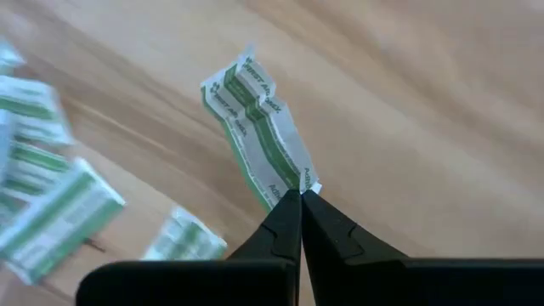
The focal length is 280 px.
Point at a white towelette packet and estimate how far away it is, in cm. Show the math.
Pixel: (252, 114)
Edges: (232, 148), (291, 116)
Apparent size = sqrt((291 - 232)**2 + (148 - 116)**2) = 67 px
Physical size ~ 3.3 cm
Distance = focal length * physical size / apparent size = 280 * 3.3 / 67 = 13.8 cm
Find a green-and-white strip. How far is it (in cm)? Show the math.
Pixel: (74, 209)
Edges: (37, 200), (78, 245)
Apparent size = sqrt((78 - 37)**2 + (245 - 200)**2) = 61 px
Physical size ~ 3.4 cm
Distance = focal length * physical size / apparent size = 280 * 3.4 / 61 = 15.6 cm
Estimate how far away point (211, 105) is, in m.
0.137
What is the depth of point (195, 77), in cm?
13.7
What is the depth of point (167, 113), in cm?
14.2
